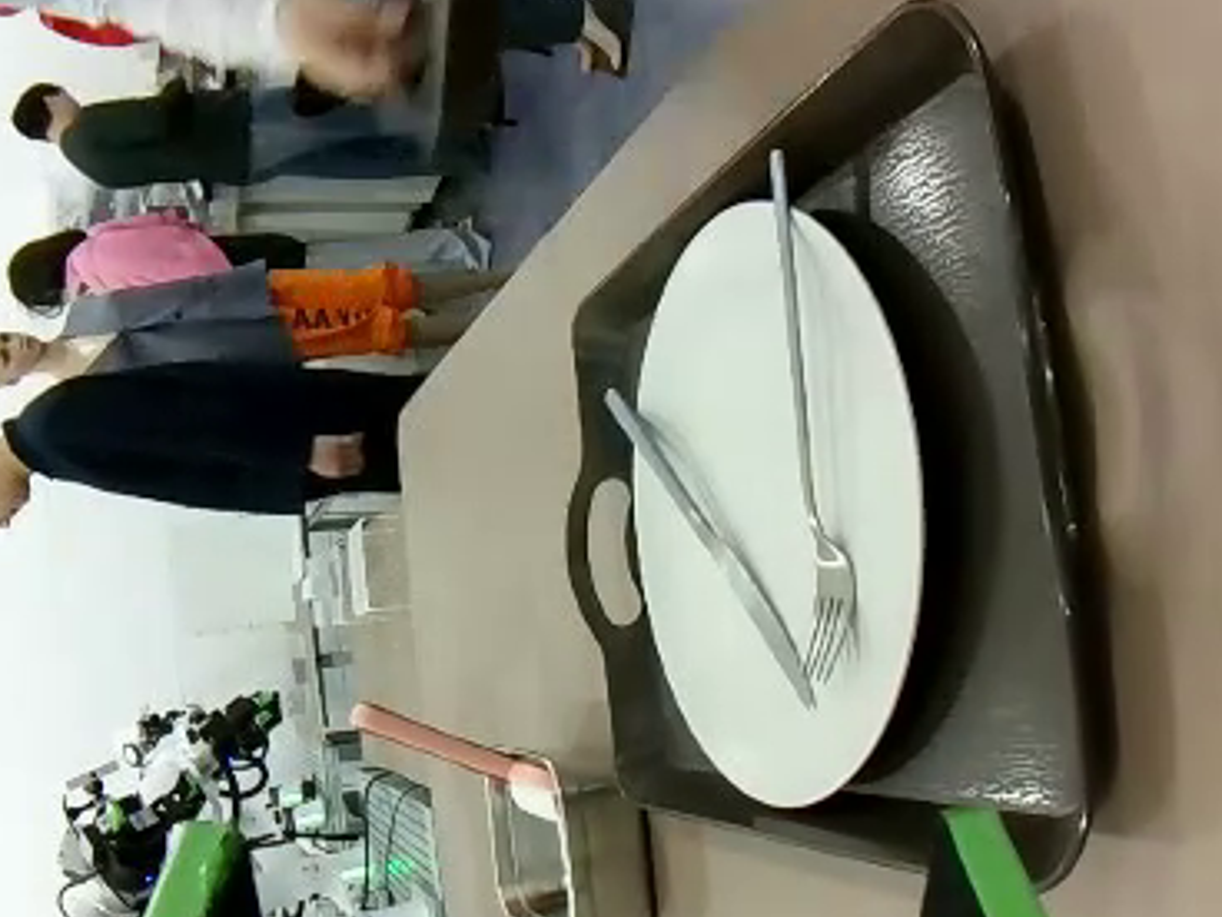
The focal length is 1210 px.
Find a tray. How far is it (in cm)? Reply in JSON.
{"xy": [911, 141], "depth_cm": 42.0}
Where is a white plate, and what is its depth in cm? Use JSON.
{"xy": [718, 400], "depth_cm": 55.2}
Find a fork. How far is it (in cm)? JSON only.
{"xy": [835, 573], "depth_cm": 46.9}
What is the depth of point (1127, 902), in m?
0.343
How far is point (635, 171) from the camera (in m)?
0.668
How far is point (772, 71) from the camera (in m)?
0.516
